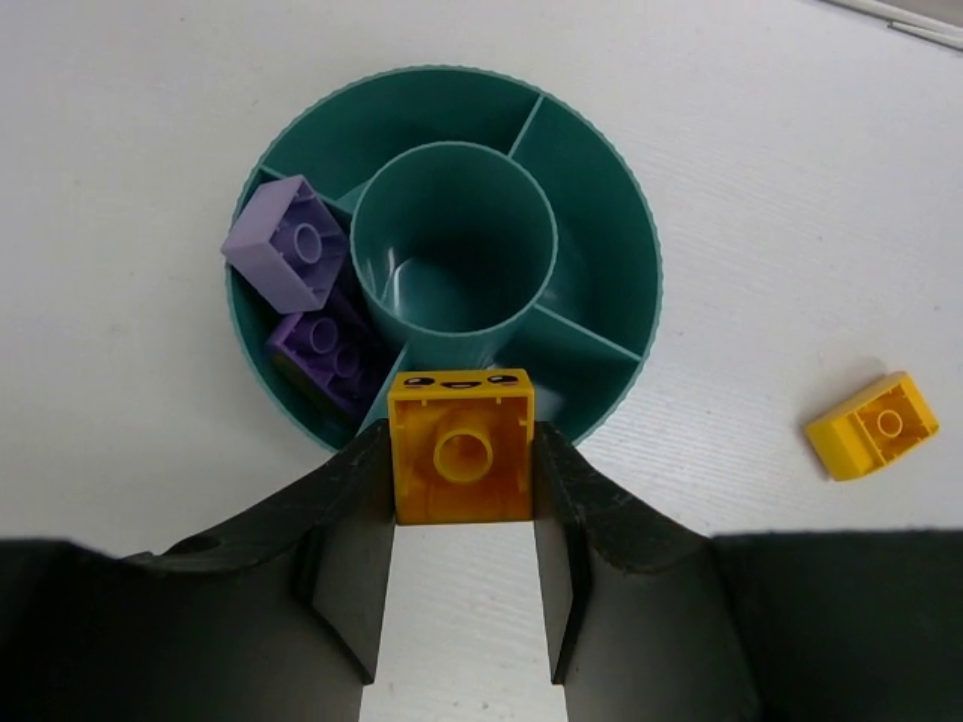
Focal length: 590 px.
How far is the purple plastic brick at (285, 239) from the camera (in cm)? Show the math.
Physical span ≈ 3.7 cm
Endpoints: (249, 203), (332, 286)
Span in pixels = √((332 - 249)² + (286 - 203)²) = 117 px
Depth = focal length × physical span / span in pixels = 590 × 3.7 / 117 = 18.7 cm
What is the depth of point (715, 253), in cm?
31.5
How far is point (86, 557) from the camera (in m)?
0.04
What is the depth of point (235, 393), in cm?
27.6
